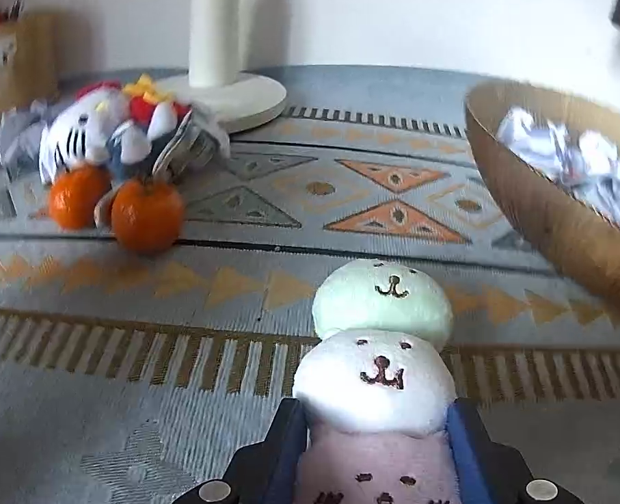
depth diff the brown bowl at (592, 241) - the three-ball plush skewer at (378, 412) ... 4.8 cm
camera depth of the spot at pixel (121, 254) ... 21.6 cm
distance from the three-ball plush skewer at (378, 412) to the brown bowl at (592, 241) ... 12.2 cm
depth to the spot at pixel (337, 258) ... 22.1 cm
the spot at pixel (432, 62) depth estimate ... 42.5 cm
